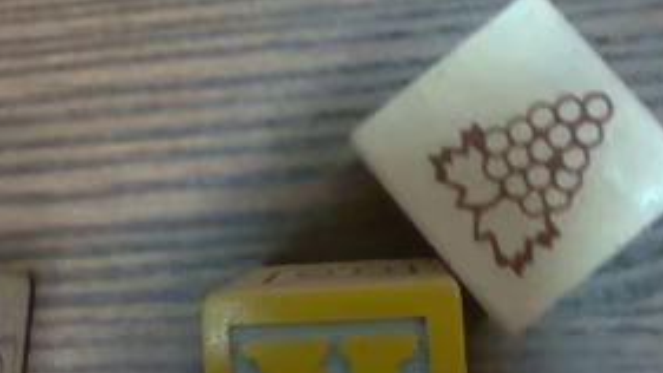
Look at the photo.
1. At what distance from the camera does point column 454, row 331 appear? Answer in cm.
8.2
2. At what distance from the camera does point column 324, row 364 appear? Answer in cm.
8.3
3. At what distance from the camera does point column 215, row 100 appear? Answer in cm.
12.5
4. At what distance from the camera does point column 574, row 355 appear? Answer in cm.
11.5
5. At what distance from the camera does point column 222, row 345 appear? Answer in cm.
8.5
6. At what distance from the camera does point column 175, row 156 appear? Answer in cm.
12.5
